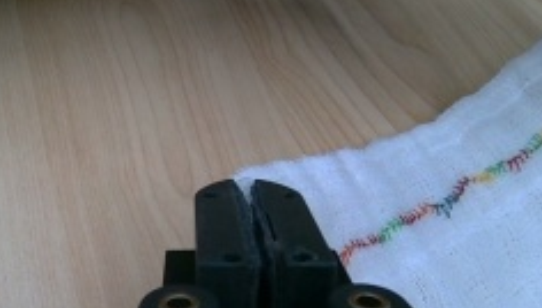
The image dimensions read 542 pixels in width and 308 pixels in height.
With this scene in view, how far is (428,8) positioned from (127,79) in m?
0.161

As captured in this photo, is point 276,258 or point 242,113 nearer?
point 276,258

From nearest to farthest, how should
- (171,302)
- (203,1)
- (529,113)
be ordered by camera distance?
(171,302)
(529,113)
(203,1)

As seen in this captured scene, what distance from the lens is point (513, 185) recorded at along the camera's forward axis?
20.1 centimetres

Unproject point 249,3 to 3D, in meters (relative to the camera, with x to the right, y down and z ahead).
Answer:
(-0.011, -0.071, 0.243)

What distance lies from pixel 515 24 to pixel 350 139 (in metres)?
0.132

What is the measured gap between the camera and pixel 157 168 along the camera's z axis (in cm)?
17.6

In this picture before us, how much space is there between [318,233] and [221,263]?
0.020 metres

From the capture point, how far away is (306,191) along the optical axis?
7.26 inches

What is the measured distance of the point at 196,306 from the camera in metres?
0.069

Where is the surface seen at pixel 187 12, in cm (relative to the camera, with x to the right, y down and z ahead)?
(-3.9, -6.5, 23.0)

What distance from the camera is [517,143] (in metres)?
0.210

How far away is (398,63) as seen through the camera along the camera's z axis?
0.240 meters

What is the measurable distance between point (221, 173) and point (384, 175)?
0.204 ft

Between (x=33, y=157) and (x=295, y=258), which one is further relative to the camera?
(x=33, y=157)

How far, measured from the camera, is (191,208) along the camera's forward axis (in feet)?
0.559

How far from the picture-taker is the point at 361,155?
19.9cm

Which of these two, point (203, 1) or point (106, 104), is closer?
point (106, 104)

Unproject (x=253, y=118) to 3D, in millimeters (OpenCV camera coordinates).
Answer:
(-7, -14, 201)

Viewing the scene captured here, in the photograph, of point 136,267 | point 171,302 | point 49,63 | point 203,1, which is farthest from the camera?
point 203,1

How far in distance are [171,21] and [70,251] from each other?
0.118 meters

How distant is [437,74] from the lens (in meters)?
0.241

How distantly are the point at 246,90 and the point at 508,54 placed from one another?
0.446 ft
